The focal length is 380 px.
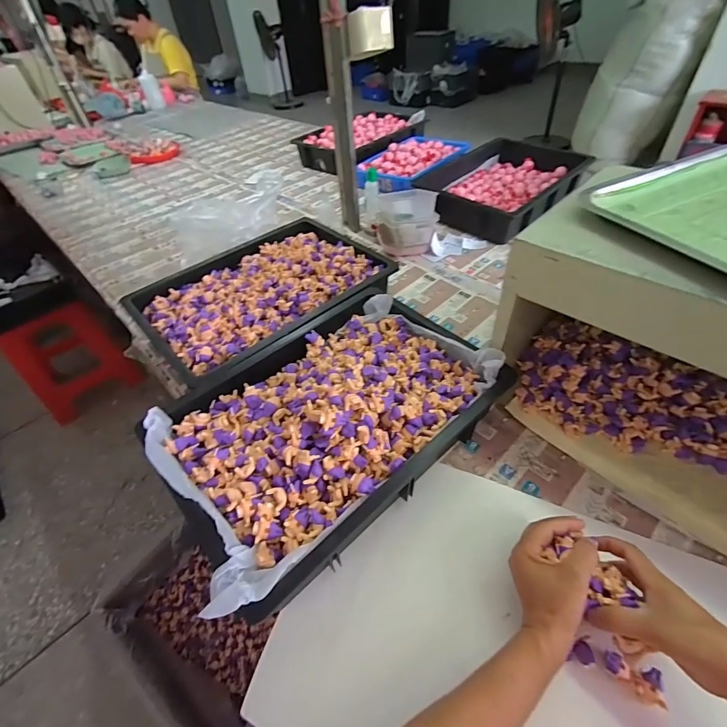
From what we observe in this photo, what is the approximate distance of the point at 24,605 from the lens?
1124 mm

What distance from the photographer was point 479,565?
0.466 metres

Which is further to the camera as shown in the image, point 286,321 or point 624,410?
point 286,321

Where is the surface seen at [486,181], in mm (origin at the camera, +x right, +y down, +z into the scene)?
(357, -531, 1109)

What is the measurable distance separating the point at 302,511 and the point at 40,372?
56.91 inches

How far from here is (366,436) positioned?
0.468 m

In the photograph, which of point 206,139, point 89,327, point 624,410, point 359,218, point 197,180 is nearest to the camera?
point 624,410

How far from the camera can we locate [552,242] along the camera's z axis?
44.2 cm

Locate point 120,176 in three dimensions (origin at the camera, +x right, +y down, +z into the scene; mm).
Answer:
(-930, -714, 1456)

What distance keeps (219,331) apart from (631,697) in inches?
27.51

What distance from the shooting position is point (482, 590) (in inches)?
17.78

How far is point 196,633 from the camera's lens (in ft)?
3.331

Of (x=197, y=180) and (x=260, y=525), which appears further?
(x=197, y=180)

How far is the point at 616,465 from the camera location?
20.92 inches

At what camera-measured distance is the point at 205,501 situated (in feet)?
1.391

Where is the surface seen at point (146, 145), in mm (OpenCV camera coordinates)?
(-907, -910, 1592)

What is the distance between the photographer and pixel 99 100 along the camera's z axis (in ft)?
6.875

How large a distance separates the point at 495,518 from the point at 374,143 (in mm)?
1246

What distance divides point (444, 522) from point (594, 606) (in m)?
0.175

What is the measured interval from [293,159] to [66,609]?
168.6cm

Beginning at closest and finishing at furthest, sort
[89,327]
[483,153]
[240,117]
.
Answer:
[483,153]
[89,327]
[240,117]

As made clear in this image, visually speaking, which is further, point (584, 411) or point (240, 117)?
point (240, 117)

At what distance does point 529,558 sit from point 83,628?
1242mm
